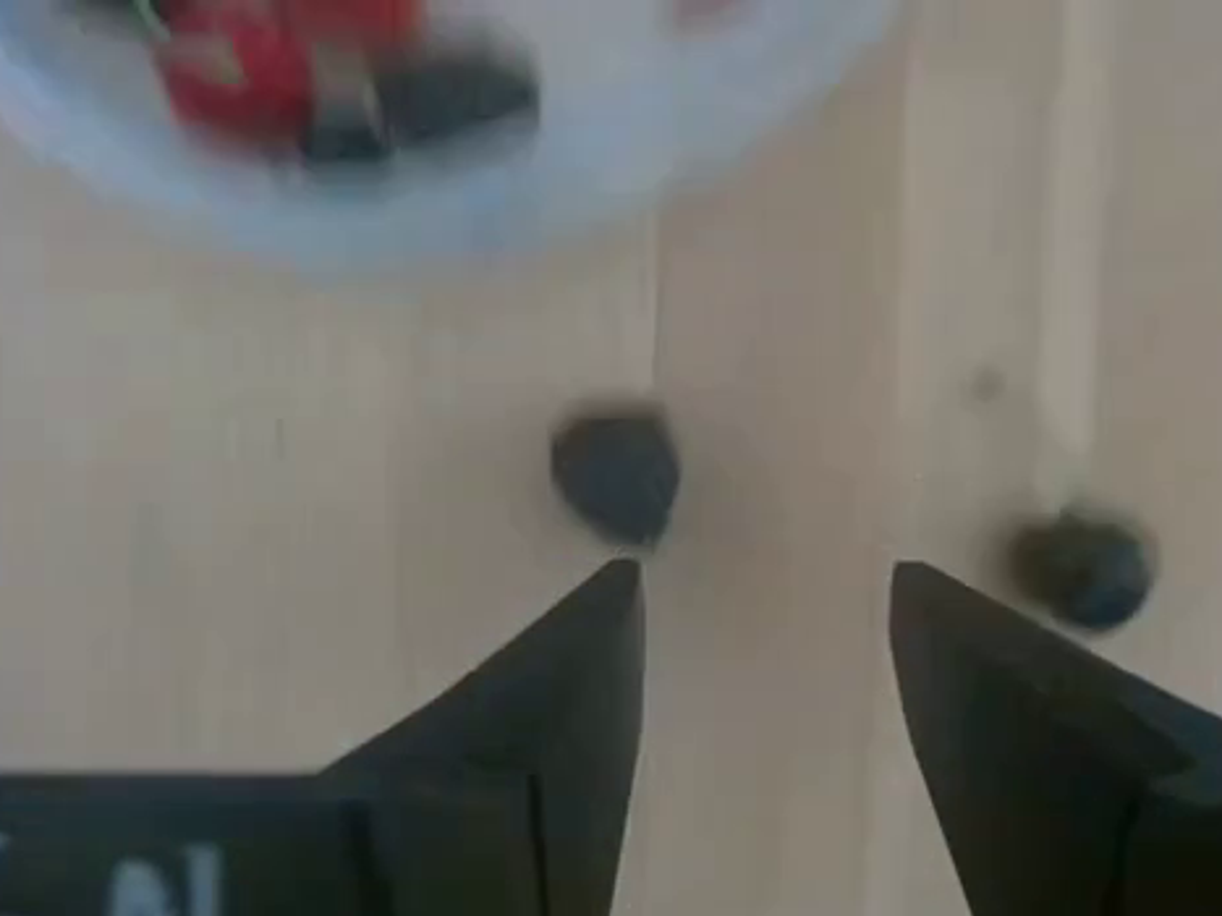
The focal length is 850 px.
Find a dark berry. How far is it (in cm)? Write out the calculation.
Position in the image: (611, 448)
Endpoints: (553, 477), (679, 477)
Size in pixels = 679 − 553 = 126 px
Actual size ≈ 2.4 cm
Depth = focal length × actual size ÷ size in pixels = 850 × 2.4 ÷ 126 = 16.2 cm
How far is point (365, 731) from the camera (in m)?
0.17
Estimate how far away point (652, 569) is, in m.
0.17
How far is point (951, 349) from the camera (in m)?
0.18
